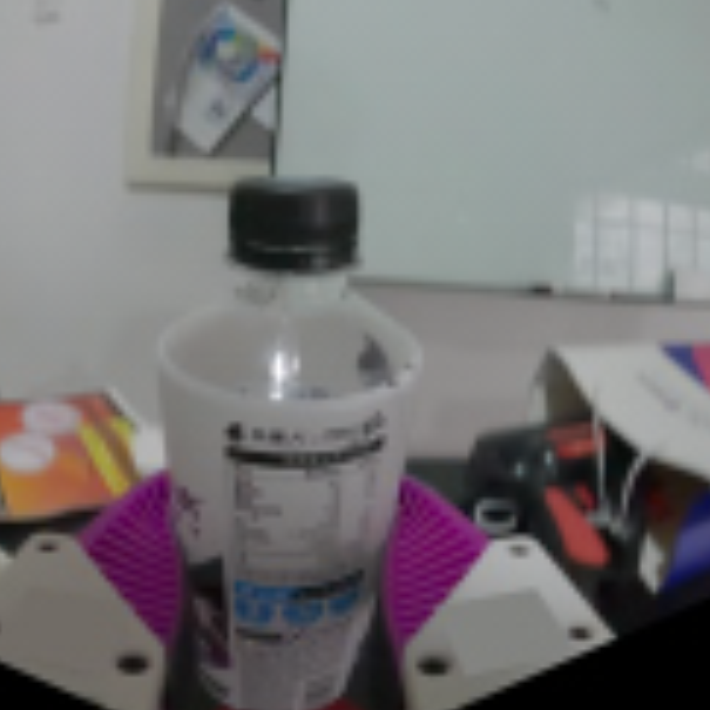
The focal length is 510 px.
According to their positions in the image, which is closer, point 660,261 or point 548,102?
point 548,102

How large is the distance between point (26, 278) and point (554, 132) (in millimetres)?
1227

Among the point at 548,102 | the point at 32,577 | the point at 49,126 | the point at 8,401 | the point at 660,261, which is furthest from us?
the point at 49,126

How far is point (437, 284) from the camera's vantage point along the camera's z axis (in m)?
0.735

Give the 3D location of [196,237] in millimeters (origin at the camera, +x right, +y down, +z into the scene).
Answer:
(-357, -262, 1103)

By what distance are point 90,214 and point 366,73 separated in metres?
0.771

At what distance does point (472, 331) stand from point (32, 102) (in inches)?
47.48

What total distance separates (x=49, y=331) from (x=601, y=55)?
4.495ft

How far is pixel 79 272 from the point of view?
111.0 centimetres

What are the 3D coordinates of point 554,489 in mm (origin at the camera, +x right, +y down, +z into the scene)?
(162, 113, 382)

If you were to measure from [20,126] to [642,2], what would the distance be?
1.406 metres

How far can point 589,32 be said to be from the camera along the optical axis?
656 mm

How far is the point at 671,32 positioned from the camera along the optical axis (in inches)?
26.14

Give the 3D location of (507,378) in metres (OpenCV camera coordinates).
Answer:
(0.380, 0.067, 1.241)

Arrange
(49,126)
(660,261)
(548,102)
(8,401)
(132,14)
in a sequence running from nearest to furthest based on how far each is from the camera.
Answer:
(8,401), (548,102), (660,261), (132,14), (49,126)

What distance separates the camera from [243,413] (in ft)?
0.294

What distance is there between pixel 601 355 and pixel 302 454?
1.721 feet

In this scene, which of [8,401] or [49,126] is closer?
[8,401]

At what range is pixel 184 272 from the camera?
1.130 m

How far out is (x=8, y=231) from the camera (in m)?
1.055

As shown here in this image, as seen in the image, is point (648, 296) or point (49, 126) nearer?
point (648, 296)

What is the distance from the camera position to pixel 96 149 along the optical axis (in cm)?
101.1

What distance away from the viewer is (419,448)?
1292 mm
